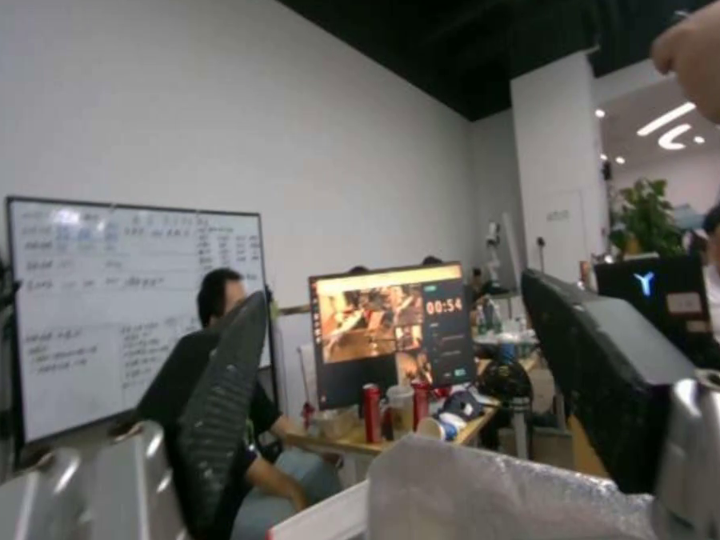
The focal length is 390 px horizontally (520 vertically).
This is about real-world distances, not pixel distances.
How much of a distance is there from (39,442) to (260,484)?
1145mm

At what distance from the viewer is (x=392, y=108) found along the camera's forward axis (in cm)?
477.4

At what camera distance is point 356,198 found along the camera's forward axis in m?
4.039

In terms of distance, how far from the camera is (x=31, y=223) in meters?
1.854

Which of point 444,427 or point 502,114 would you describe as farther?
point 502,114

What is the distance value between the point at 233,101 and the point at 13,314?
175.1 centimetres

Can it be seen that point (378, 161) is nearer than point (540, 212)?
Yes

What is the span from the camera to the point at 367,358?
1.412 meters

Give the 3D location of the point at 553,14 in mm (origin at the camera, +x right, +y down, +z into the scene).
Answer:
(2370, -2356, 4720)

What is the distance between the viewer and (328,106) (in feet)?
12.565

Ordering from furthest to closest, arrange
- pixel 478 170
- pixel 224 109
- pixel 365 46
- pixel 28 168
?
pixel 478 170 > pixel 365 46 > pixel 224 109 > pixel 28 168

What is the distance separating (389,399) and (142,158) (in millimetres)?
1987

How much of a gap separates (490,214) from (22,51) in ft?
19.103

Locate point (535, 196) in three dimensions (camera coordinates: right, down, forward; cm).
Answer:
(254.3, -79.9, 560.2)

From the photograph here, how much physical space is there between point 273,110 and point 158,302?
1573mm

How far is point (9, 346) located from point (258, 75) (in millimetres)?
2181

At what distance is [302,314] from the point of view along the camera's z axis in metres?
3.149

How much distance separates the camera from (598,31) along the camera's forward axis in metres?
5.053

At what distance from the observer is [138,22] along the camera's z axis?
2.448 metres

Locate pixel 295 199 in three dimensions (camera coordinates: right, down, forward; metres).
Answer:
(-0.556, -0.456, 3.363)

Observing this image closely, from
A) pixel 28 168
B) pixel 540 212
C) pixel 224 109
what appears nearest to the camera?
pixel 28 168

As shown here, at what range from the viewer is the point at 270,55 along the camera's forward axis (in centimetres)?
330.4
